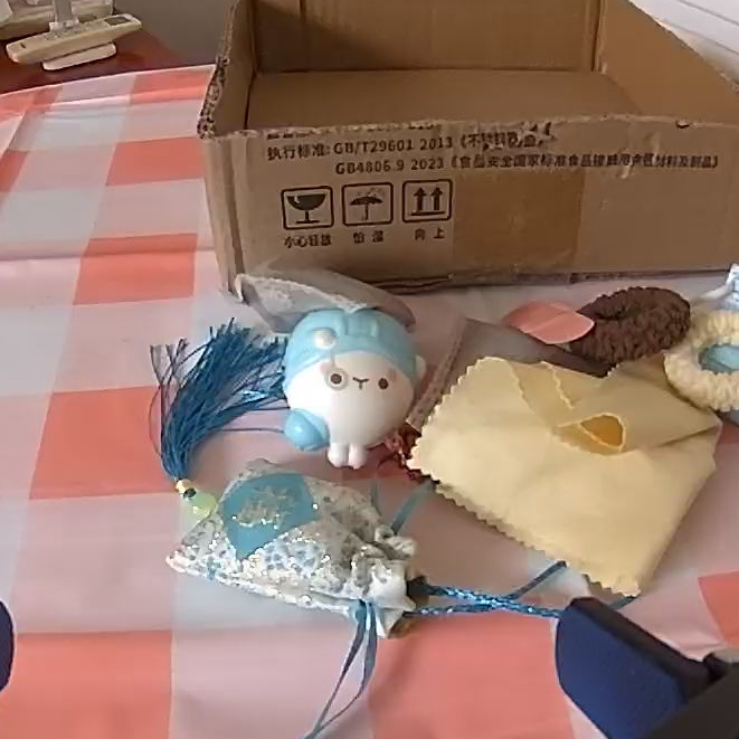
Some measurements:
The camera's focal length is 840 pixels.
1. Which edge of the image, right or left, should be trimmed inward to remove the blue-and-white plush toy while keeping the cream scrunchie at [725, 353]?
left
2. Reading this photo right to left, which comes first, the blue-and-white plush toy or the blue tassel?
the blue-and-white plush toy
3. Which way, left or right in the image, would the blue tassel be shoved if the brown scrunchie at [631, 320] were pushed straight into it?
left
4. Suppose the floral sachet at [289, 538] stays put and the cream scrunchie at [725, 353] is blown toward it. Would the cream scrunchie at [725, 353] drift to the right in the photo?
no
